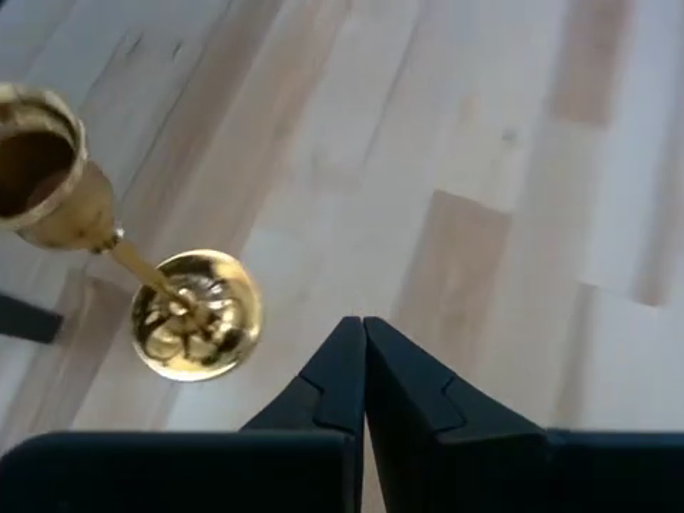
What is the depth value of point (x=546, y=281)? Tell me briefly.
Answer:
0.270 m or so.
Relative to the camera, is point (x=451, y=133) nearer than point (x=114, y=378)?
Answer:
No
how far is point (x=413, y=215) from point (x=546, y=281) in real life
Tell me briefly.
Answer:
Looks like 0.085 m.
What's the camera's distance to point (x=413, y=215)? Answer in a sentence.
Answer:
I'd say 0.277 m.
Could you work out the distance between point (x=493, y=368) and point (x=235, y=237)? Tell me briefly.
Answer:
Roughly 0.160 m.
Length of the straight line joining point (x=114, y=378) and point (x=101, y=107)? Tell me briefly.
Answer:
roughly 0.172 m
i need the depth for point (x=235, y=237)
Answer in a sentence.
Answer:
I'd estimate 0.264 m.
